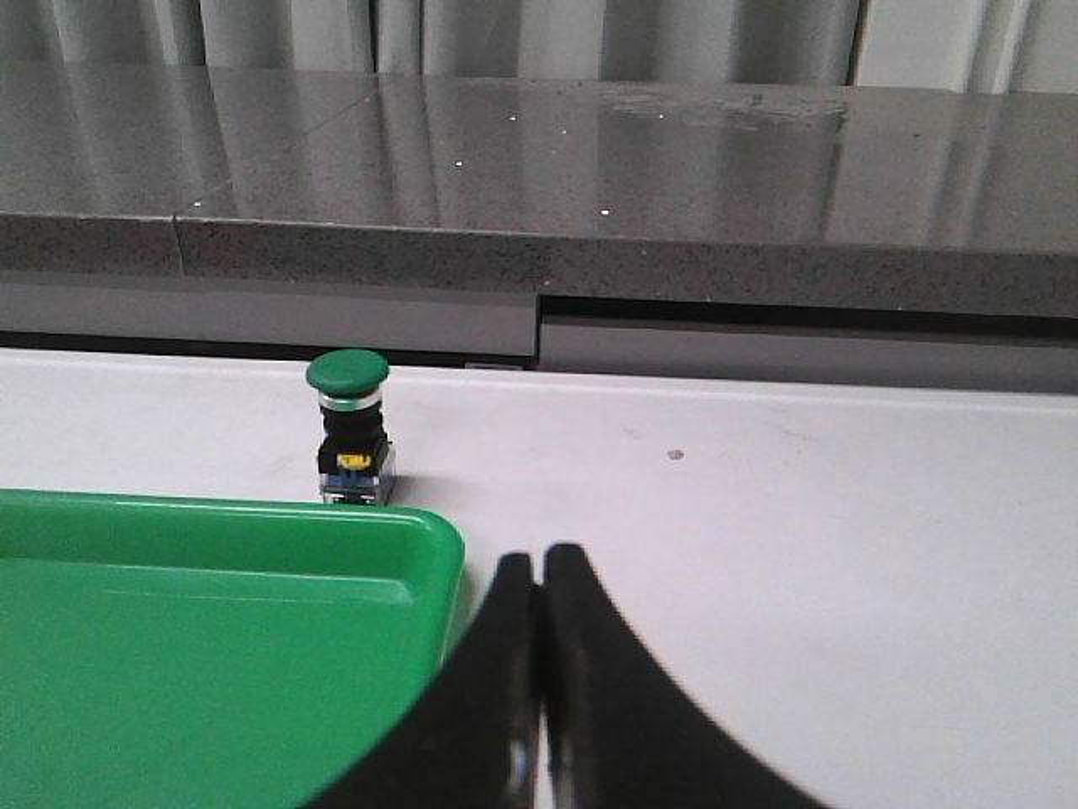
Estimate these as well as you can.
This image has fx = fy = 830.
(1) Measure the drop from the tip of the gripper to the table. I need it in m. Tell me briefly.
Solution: To bring its tips level with the table, the hand must descend 0.176 m.
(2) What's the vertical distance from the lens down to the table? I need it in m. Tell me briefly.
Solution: The camera is 0.260 m above the table.
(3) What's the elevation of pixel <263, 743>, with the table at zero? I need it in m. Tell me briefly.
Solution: Pixel <263, 743> is 0.000 m above the table.
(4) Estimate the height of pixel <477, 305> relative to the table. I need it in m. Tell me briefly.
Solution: Pixel <477, 305> is 0.042 m above the table.
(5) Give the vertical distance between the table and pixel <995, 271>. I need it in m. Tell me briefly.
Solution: Pixel <995, 271> is 0.086 m above the table.
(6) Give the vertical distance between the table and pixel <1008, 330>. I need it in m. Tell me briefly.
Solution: Measured up from the table, pixel <1008, 330> is at 0.038 m.
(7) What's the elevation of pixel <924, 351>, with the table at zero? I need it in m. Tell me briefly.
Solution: Pixel <924, 351> is 0.024 m above the table.
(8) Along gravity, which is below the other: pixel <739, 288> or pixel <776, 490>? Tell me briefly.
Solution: The one that's lower is pixel <776, 490>.
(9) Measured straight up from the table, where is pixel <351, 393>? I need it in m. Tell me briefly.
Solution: Measured up from the table, pixel <351, 393> is at 0.072 m.
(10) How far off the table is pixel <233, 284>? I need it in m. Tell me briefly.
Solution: Relative to the table, the height of pixel <233, 284> is 0.053 m.
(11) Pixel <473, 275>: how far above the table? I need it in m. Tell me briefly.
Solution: Pixel <473, 275> is 0.070 m above the table.
